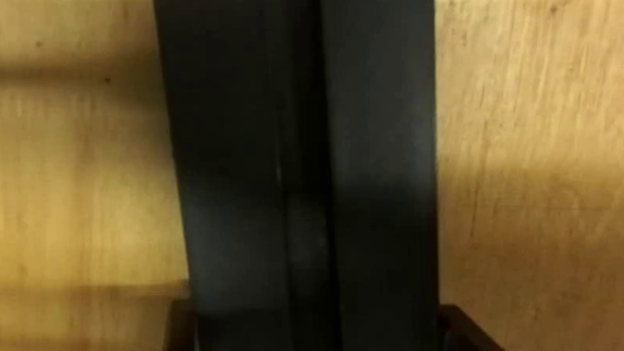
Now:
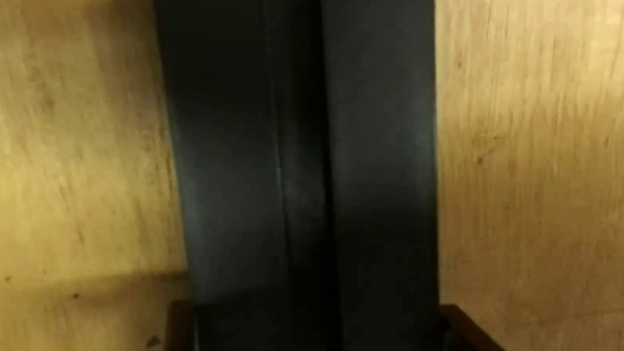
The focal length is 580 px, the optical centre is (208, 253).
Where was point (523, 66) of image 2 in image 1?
out of view
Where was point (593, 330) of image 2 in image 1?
out of view
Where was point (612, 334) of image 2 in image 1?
out of view
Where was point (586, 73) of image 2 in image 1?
out of view
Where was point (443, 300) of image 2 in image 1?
on the gripper
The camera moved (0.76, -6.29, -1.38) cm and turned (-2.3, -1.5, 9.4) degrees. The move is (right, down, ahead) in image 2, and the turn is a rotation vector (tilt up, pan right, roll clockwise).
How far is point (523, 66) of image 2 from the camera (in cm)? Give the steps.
In image 1: out of view, so can't triangulate
Estimated depth ≈ 16.3 cm
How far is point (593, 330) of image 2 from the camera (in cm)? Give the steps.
In image 1: out of view, so can't triangulate
Estimated depth ≈ 19.3 cm
